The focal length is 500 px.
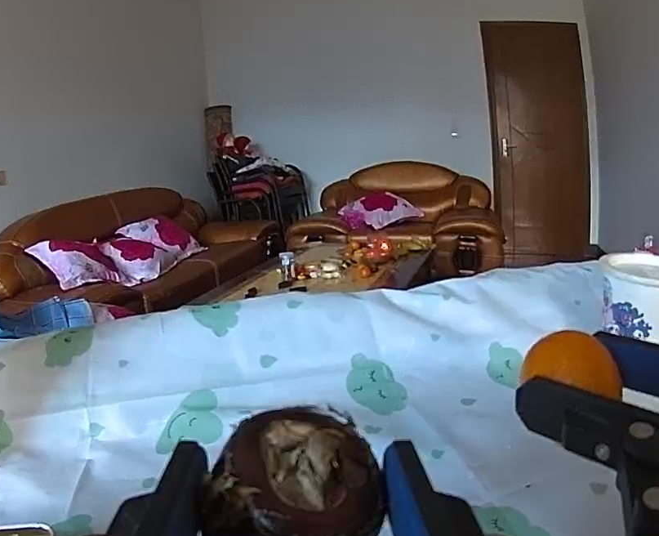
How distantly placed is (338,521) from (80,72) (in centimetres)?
371.8

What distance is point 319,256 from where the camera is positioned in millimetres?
2355

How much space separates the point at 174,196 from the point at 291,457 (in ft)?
12.407

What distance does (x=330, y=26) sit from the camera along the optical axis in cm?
421.1

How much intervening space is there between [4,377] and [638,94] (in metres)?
3.743

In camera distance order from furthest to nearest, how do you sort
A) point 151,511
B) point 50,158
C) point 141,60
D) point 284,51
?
point 284,51 → point 141,60 → point 50,158 → point 151,511

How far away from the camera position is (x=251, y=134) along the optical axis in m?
4.616

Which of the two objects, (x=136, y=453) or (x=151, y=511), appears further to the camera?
(x=136, y=453)

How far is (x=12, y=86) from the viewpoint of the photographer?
8.137 ft

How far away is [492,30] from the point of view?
387.6 centimetres

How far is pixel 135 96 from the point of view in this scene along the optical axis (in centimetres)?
362.5

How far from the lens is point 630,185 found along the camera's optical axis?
3.228 m

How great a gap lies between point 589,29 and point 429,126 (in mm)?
1771

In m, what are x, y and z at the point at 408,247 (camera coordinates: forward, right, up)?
(2.508, 0.400, 0.104)

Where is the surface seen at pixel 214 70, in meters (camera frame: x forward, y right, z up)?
(4.578, -1.094, 1.970)

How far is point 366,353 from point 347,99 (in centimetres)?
421.2

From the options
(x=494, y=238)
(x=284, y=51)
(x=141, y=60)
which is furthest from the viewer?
(x=284, y=51)

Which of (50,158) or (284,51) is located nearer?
(50,158)

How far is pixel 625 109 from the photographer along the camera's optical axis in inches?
122.72

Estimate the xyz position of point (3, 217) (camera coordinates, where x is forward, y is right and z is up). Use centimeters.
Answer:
(245.1, -187.2, 34.5)

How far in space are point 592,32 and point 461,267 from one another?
2488 mm

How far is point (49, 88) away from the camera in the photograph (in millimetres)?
2772

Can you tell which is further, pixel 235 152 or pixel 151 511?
pixel 235 152
